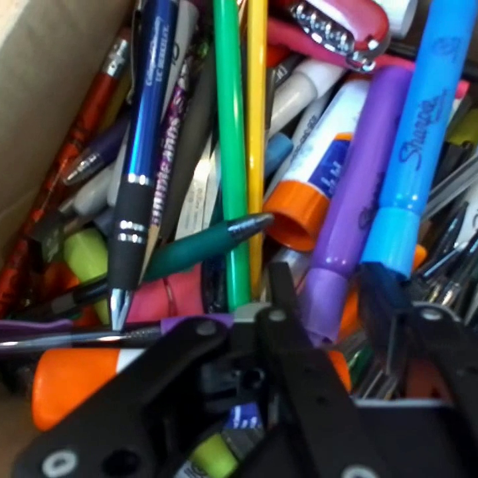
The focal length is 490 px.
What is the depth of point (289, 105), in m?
0.215
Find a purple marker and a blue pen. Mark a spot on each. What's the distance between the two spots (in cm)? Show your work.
Purple marker: pixel (341, 239), depth: about 17.2 cm
Blue pen: pixel (392, 239), depth: about 16.8 cm
Gap in the image plane: about 1.7 cm
Depth gap = 17.2 - 16.8 = 0.4 cm
Total distance = sqrt(gap in the image plane^2 + depth gap^2) = sqrt(1.7^2 + 0.4^2) = 1.7 cm
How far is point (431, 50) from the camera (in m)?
0.185
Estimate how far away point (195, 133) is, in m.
0.191
